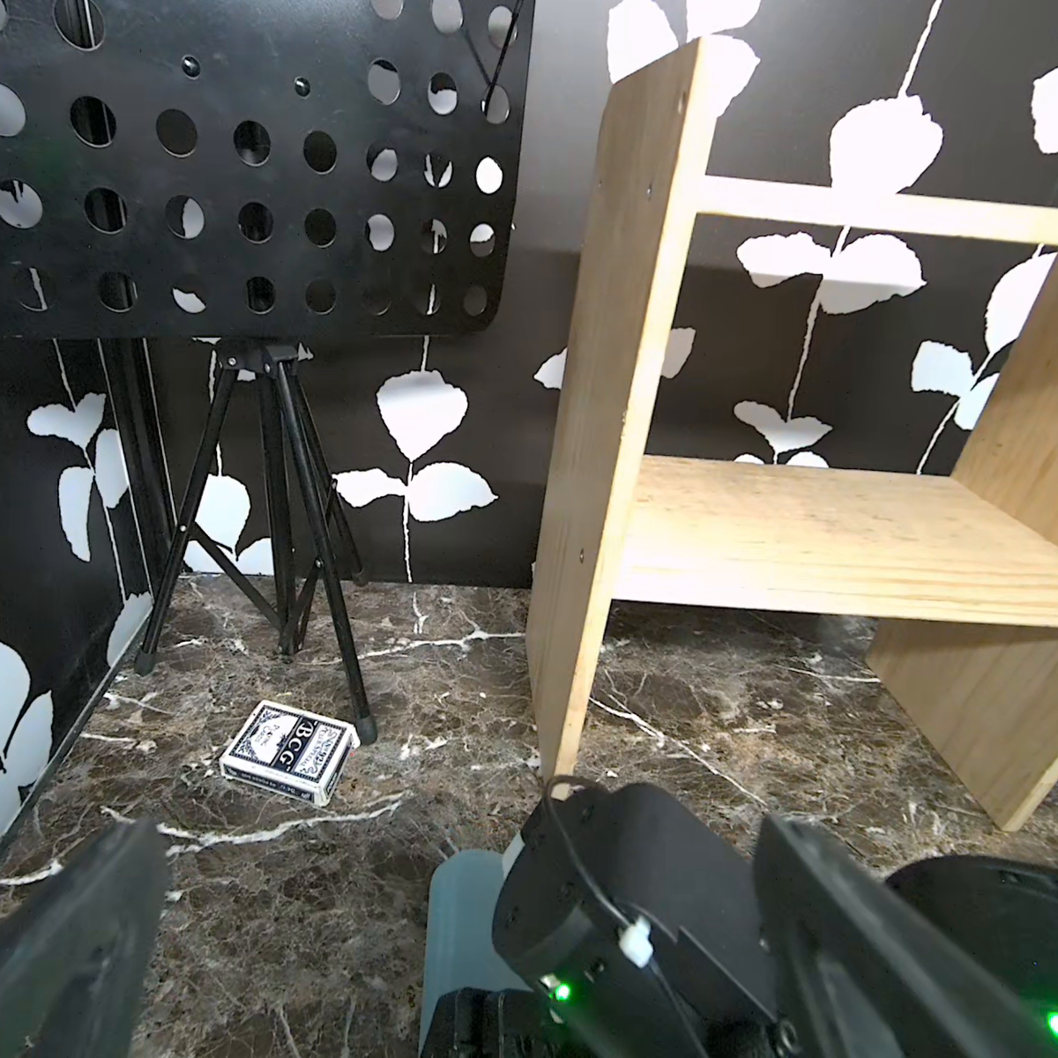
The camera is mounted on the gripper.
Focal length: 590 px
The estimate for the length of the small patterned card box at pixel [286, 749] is 9 centimetres.
